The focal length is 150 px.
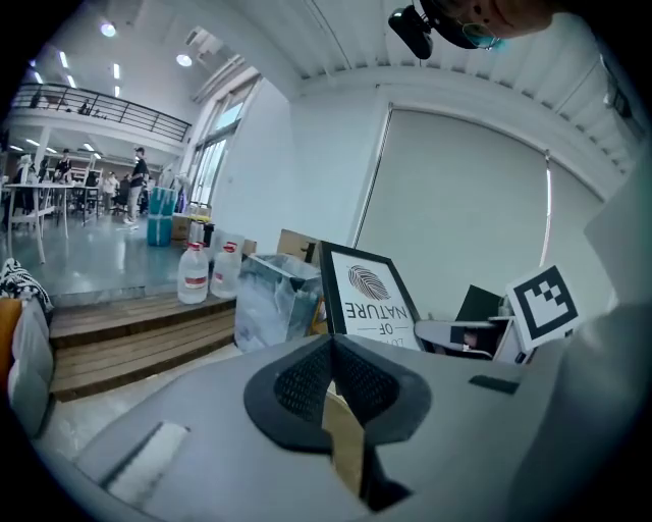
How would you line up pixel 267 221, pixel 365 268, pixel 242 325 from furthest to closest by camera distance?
1. pixel 267 221
2. pixel 242 325
3. pixel 365 268

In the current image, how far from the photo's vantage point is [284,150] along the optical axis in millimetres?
1406

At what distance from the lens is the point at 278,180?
1445 mm

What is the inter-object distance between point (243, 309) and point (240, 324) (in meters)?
0.147

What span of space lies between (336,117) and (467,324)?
5.844 feet

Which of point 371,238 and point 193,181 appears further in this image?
point 193,181

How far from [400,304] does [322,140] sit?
1580mm

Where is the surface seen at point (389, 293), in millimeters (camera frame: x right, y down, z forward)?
(98, 52, 235)

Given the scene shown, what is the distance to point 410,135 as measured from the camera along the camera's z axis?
1.095m

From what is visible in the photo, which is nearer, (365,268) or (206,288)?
(365,268)

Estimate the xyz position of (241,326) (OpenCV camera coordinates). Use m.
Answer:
(-0.631, 0.483, 0.990)

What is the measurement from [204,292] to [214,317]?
0.242 m

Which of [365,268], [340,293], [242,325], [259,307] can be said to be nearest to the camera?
[340,293]

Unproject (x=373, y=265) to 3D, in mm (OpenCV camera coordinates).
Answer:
(79, 9, 265)

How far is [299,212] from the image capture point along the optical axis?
1357 mm

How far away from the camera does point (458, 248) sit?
1021 mm

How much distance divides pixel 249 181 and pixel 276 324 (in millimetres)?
1688

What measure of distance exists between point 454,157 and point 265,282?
179.3 cm

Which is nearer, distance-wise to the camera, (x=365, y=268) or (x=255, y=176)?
(x=365, y=268)

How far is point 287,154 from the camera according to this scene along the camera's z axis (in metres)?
1.392

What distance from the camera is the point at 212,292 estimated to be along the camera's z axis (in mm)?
1281

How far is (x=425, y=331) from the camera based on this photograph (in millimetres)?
175

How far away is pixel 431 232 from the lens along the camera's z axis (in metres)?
1.108
